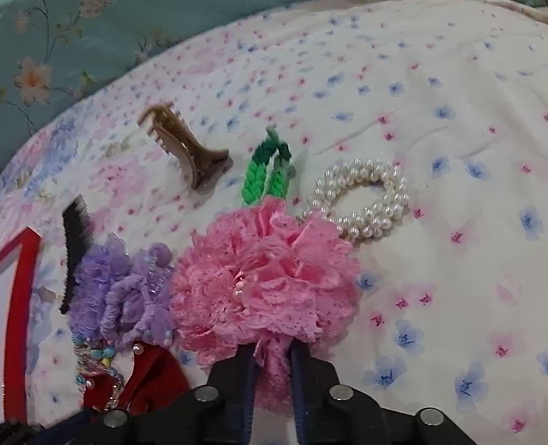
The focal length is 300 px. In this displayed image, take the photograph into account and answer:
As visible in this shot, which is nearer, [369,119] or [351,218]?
[351,218]

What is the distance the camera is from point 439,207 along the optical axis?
145 mm

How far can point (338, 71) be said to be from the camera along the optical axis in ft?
0.867

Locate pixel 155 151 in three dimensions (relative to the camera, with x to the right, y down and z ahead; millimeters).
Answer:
(-139, -86, 329)

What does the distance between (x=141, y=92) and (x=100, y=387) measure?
413mm

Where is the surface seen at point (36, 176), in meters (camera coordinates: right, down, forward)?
(-0.443, -0.103, 0.429)

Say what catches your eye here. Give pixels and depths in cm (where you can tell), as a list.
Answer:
- pink lace flower scrunchie (263, 275)
- green braided band (268, 167)
- pearl scrunchie (360, 202): 16.9 cm
- flowered bedspread (482, 143): 15.8 cm

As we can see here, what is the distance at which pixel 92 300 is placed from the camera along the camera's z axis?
0.602ft

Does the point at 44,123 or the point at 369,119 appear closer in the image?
the point at 369,119

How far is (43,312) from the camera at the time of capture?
23.7cm

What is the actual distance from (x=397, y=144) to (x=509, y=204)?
8.3 centimetres

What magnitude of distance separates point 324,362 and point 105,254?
0.589 feet

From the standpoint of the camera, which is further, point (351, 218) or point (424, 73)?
point (424, 73)

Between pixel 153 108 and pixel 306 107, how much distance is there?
128 millimetres

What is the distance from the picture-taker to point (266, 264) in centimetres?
12.0

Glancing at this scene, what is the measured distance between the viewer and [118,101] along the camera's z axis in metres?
0.413

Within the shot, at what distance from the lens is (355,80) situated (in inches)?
9.69

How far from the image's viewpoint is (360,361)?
0.115 m
